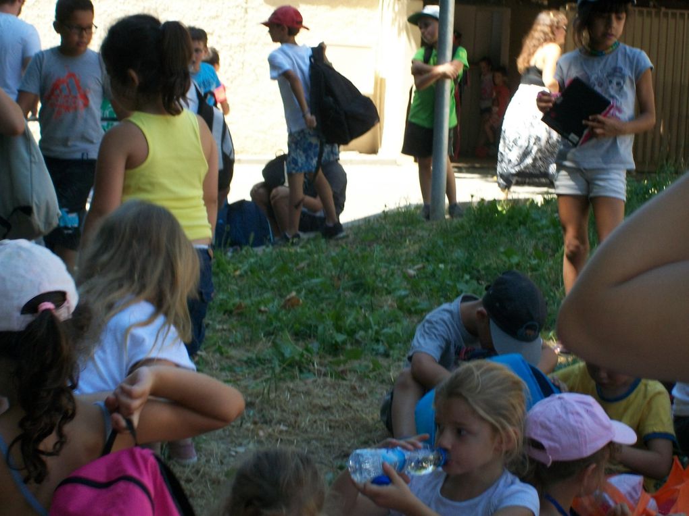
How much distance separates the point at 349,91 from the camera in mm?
13935

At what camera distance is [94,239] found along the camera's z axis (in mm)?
5026

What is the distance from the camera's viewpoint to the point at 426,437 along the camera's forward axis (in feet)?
16.2

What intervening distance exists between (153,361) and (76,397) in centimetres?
94

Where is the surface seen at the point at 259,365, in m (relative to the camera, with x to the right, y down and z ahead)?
(-0.43, 0.54, 8.61)

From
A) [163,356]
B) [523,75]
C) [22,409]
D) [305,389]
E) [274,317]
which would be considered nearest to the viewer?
[22,409]

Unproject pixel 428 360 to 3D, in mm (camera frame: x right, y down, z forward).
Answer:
(313, 385, 6399)

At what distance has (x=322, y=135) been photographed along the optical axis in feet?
45.4

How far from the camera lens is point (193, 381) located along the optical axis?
3871mm

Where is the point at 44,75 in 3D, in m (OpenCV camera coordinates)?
(-1.77, -1.08, 10.08)

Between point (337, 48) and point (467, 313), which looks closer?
point (467, 313)

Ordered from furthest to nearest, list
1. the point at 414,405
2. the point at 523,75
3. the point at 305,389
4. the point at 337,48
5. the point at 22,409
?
1. the point at 337,48
2. the point at 523,75
3. the point at 305,389
4. the point at 414,405
5. the point at 22,409

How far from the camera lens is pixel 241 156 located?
25.6 m

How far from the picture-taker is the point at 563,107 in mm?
9098

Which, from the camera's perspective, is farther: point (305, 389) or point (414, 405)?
point (305, 389)

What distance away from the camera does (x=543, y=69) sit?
49.7 ft

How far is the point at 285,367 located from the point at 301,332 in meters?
0.93

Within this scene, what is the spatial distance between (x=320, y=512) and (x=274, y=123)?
22.9 m

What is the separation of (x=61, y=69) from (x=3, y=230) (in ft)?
10.6

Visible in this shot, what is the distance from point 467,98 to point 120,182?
76.1 feet

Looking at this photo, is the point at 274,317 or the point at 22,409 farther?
the point at 274,317

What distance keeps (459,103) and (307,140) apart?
1223cm

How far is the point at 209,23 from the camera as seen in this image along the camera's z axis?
2540 cm
